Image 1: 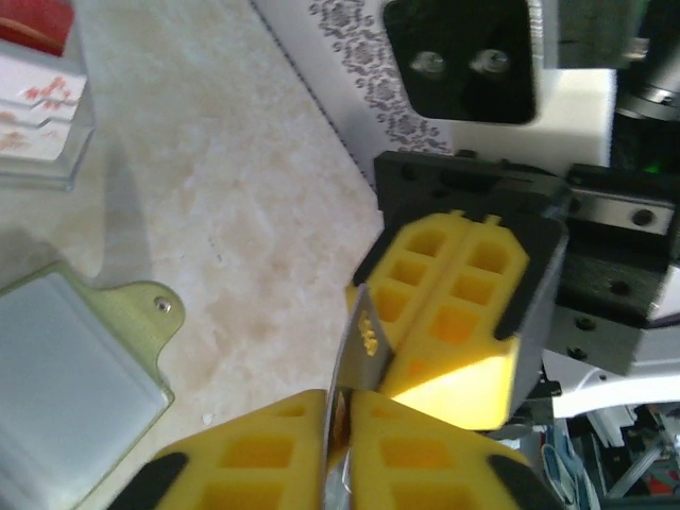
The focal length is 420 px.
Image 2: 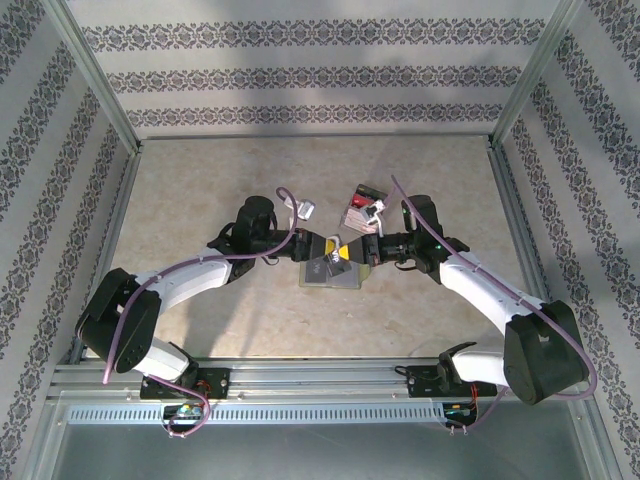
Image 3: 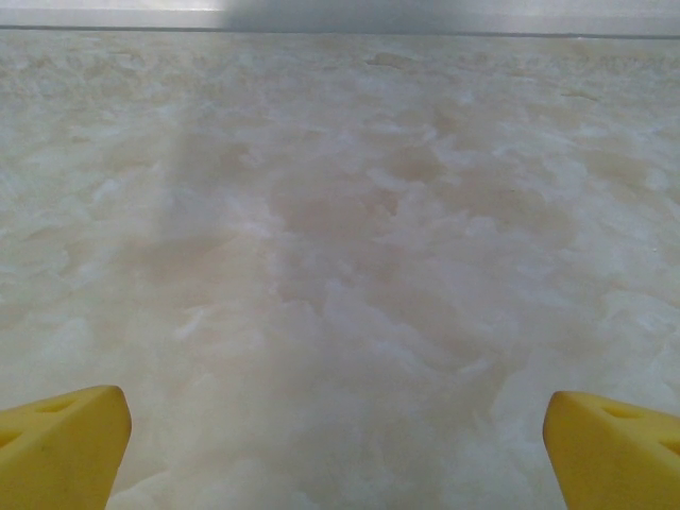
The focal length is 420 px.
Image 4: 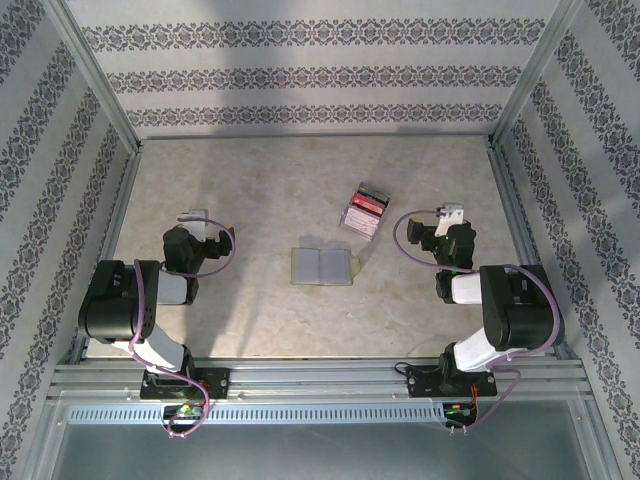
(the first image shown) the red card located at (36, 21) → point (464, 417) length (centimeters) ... 27.0
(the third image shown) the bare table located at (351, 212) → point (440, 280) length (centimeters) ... 6.1
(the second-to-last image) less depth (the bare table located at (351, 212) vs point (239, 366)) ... point (239, 366)
